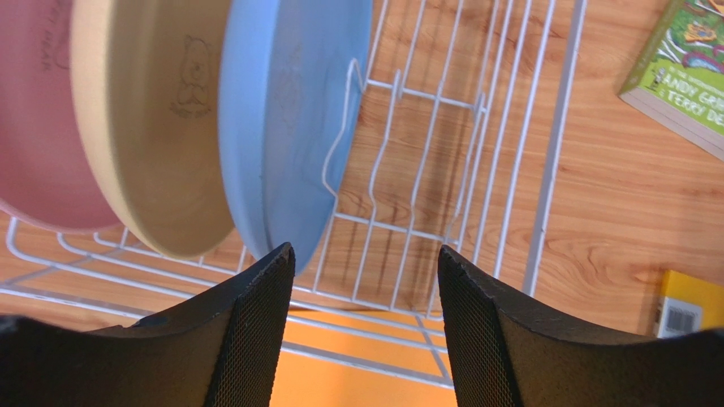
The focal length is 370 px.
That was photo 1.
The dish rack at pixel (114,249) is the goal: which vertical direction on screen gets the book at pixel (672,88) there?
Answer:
down
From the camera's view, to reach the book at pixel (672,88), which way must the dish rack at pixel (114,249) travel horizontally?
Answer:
right
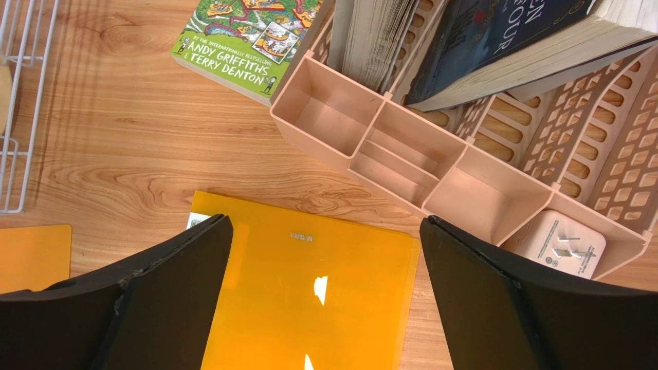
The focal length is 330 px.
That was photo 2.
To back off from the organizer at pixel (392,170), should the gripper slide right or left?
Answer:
left
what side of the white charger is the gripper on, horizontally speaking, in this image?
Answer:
left
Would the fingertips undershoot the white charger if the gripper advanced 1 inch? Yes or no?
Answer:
yes
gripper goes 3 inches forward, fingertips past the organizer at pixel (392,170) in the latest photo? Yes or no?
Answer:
no
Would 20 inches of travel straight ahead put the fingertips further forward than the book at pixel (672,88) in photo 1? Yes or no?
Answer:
yes
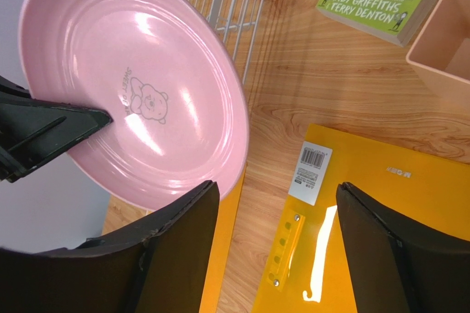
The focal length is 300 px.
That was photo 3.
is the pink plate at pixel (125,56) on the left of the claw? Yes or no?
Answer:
yes
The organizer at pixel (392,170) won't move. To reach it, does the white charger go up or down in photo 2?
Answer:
up
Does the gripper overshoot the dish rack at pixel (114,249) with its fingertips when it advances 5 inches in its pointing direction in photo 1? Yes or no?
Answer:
yes
